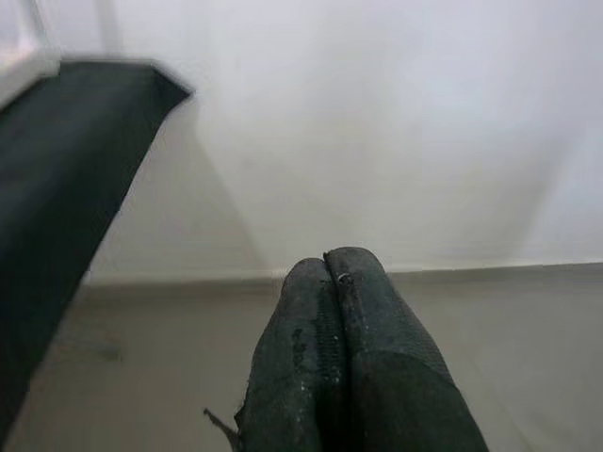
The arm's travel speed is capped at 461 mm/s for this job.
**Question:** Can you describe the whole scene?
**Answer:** A pale, plain wall fills the upper part of the view and meets a grey-beige floor below. A dark gripper with its two fingers together reaches up from the bottom edge. At the left is a black, sharp-cornered shape, with something whitish at its upper edge.

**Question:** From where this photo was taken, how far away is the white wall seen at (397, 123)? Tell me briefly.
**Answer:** About 89.5 cm from the camera.

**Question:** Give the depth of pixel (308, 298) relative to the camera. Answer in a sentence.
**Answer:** The depth is 7.4 cm.

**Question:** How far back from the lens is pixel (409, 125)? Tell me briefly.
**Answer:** Roughly 90.1 cm.

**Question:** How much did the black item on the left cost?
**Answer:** Can't tell from a photo.

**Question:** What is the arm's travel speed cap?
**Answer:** The arm's travel speed is capped at 461 mm/s.

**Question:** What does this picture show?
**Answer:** Two dark, worn gripper fingers are held together in front of a pale wall and a greyish floor, with a black surface or covering at the left.

